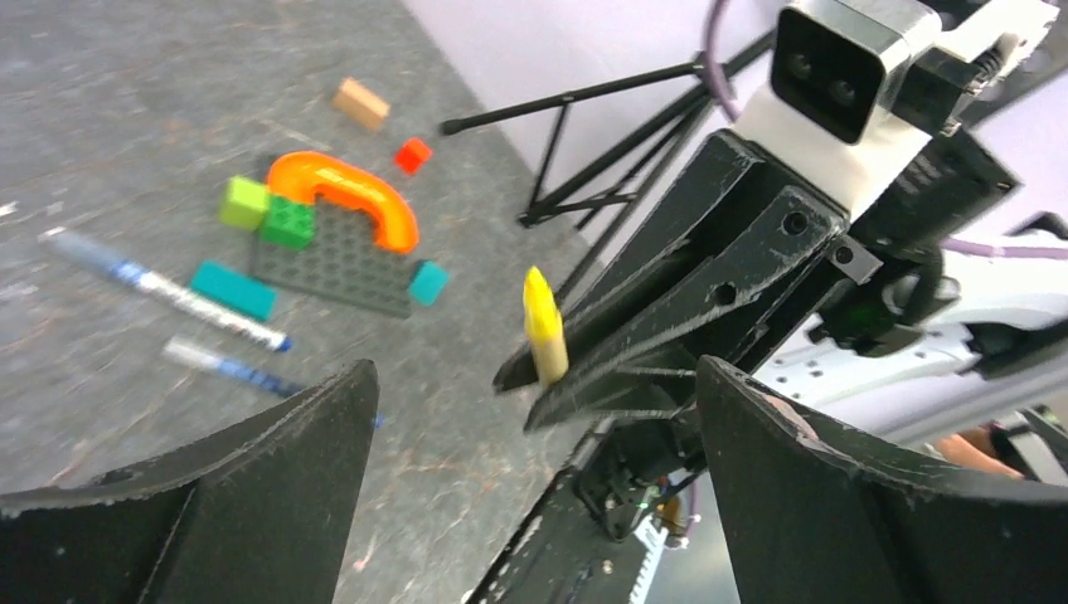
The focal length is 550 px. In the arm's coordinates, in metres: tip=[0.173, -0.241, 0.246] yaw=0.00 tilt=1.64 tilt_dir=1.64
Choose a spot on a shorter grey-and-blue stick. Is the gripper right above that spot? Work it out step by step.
Shorter grey-and-blue stick: pixel (232, 365)
Going straight down, the gripper lands at: (225, 589)
Error right in the picture ≈ -0.045 m
Error up in the picture ≈ 0.116 m
Picture right, in the arm's axes = (cos(yaw), sin(yaw)) = (cos(0.00), sin(0.00)) = (1.000, 0.000)
Picture up, in the arm's axes = (-sin(yaw), cos(yaw)) = (0.000, 1.000)
Move = error right × picture right + error up × picture up = -0.045 × (1.000, 0.000) + 0.116 × (0.000, 1.000) = (-0.045, 0.116) m
Target = tip + move = (0.173, -0.241) + (-0.045, 0.116) = (0.128, -0.125) m
Distance to move = √((-0.045)² + 0.116²) = 0.124 m
Lined up (within 0.02 m)? 0.124 ≥ 0.02, so no
